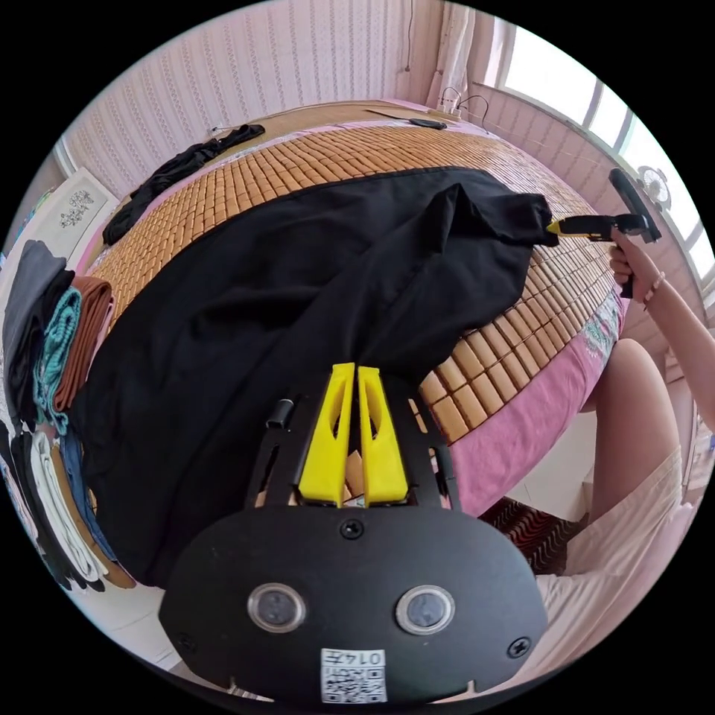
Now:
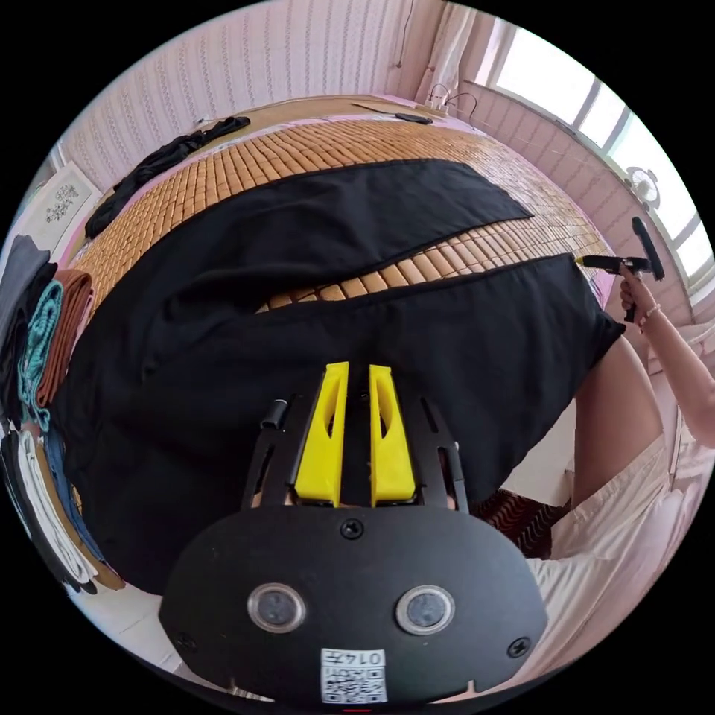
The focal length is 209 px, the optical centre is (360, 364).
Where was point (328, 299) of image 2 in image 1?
moved
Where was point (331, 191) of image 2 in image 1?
[356, 203]
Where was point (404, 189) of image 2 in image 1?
[427, 199]
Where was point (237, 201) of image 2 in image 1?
[259, 212]
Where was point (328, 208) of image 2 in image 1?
[353, 221]
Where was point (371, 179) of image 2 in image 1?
[394, 189]
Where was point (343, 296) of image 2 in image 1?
moved
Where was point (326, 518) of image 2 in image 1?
on the gripper
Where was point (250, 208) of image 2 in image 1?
[274, 221]
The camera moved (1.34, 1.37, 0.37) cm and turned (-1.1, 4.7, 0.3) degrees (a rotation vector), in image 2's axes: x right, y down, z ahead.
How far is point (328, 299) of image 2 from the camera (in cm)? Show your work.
Match in image 1: it moved, so can't triangulate
Estimated depth ≈ 21.1 cm
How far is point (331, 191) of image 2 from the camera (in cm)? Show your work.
Match in image 1: (356, 203)
Lens distortion: too large to triangulate
Estimated depth ≈ 25.9 cm
